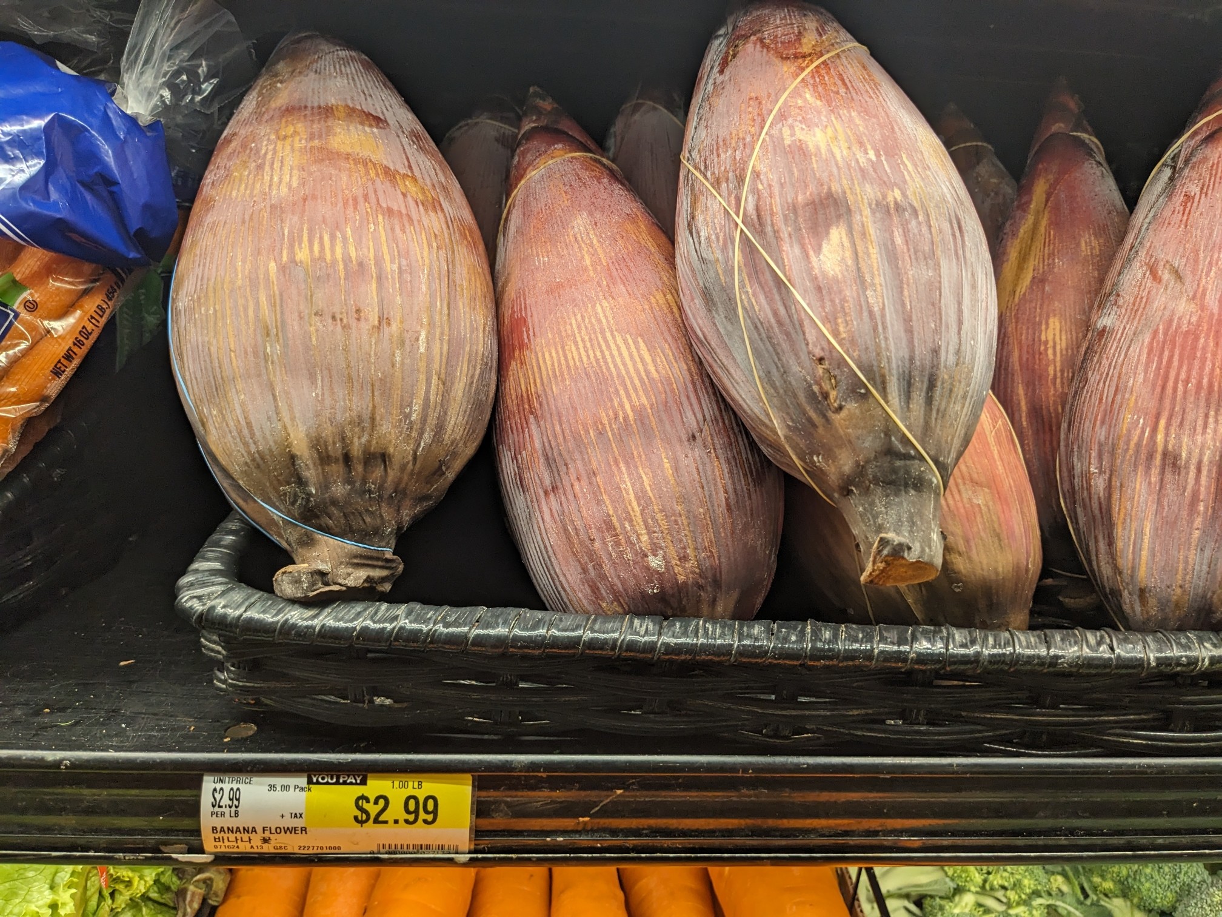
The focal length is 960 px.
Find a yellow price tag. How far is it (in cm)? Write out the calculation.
Location: (336, 812)
Opposite edges: (199, 812), (471, 814)
Span in the image = √((471 - 199)² + (814 - 812)²) = 272 px
Physical span ≈ 8.9 cm
Distance = focal length × physical span / span in the image = 960 × 8.9 / 272 = 31.4 cm
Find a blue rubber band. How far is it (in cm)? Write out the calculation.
Location: (202, 447)
Opposite edges: (170, 272), (370, 550)
Span in the image = √((370 - 170)² + (550 - 272)²) = 342 px
Physical span ≈ 12.6 cm
Distance = focal length × physical span / span in the image = 960 × 12.6 / 342 = 35.4 cm
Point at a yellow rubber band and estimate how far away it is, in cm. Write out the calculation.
Location: (544, 167)
Opposite edges: (501, 210), (602, 156)
Span in the image = √((602 - 501)² + (210 - 156)²) = 115 px
Physical span ≈ 5.4 cm
Distance = focal length × physical span / span in the image = 960 × 5.4 / 115 = 45.1 cm
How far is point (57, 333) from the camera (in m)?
0.38
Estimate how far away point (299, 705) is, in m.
0.32
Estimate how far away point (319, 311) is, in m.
0.33
